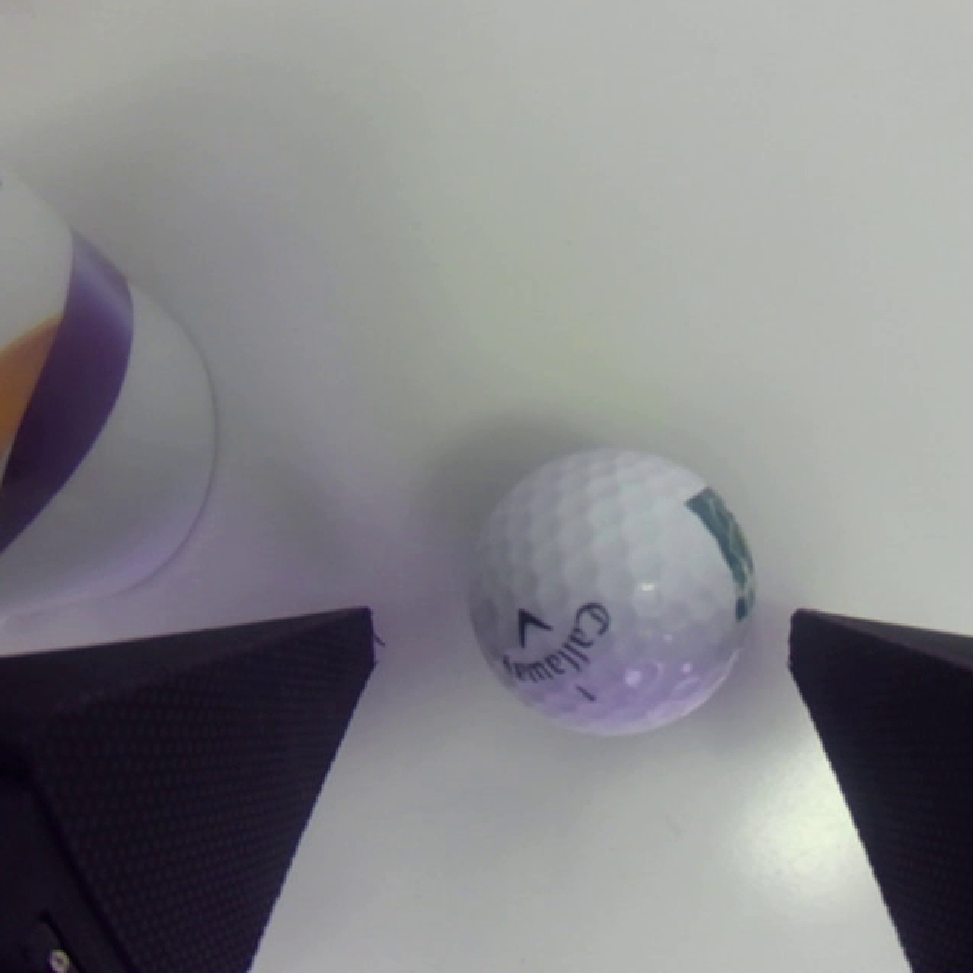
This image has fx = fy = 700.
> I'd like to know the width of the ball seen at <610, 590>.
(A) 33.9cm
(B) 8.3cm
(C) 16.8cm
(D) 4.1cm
D
